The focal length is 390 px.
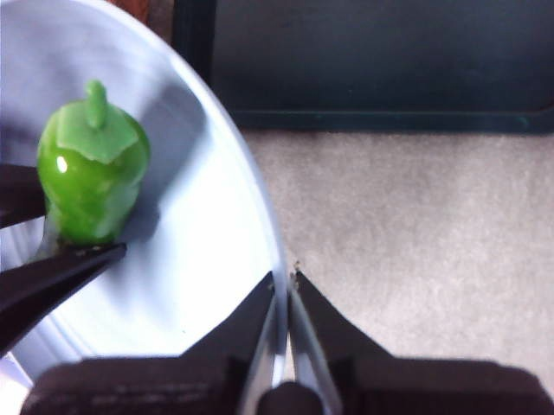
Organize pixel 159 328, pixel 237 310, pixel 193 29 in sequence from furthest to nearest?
1. pixel 193 29
2. pixel 159 328
3. pixel 237 310

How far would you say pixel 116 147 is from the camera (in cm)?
13.4

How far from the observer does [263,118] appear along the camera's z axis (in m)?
0.262

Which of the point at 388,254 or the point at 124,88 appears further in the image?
the point at 388,254

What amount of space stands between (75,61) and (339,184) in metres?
0.153

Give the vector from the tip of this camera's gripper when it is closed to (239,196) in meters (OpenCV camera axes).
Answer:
(-0.017, -0.033, 0.019)

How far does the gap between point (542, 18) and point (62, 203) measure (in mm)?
226

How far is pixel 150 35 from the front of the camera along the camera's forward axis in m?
0.117

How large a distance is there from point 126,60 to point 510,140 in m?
0.181

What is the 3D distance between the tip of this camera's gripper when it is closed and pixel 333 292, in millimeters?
131

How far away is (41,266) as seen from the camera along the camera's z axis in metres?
0.147

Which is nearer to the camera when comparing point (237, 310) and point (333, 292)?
point (237, 310)

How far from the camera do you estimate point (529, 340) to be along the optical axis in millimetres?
196

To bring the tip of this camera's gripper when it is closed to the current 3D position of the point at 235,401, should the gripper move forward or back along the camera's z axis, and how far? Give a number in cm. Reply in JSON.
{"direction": "back", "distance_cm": 5.7}

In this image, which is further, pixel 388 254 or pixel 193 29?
pixel 193 29

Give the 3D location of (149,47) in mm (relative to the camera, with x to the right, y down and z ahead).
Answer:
(-42, -50, 124)

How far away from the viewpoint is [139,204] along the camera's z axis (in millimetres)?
173

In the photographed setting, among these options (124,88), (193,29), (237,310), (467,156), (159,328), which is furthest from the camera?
(193,29)

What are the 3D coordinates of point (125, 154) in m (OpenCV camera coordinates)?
(-0.055, -0.018, 0.137)

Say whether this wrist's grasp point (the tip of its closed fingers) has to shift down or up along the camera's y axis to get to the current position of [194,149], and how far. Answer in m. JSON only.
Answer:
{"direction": "up", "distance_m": 0.051}

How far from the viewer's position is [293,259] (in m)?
0.262

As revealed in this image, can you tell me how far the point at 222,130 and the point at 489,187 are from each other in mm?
156

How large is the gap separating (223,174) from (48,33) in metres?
0.090

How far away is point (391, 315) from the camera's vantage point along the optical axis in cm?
23.0

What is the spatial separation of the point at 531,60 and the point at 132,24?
0.180 meters

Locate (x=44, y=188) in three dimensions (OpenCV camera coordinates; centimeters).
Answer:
(-8.6, -0.6, 14.1)

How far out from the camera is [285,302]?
0.114m
